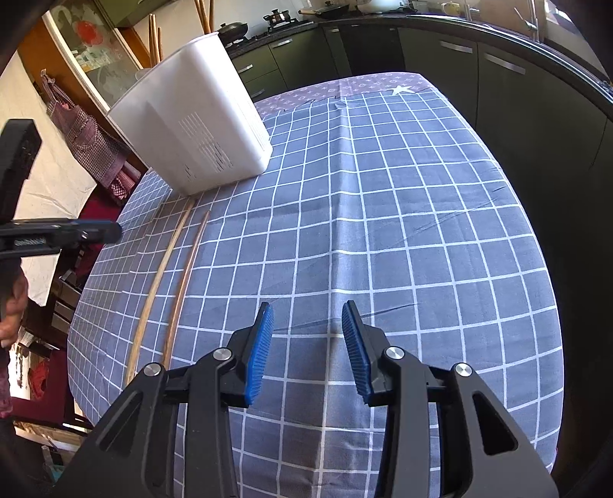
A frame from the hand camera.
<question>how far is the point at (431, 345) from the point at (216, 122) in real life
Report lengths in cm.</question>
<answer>23.8 cm.</answer>
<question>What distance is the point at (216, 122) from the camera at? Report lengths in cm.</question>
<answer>18.1 cm.</answer>
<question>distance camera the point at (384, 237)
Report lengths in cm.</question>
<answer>15.5 cm.</answer>
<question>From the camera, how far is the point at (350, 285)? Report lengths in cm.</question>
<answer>14.5 cm.</answer>
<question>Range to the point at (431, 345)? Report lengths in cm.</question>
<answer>11.0 cm.</answer>
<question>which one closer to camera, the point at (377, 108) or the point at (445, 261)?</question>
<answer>The point at (445, 261).</answer>
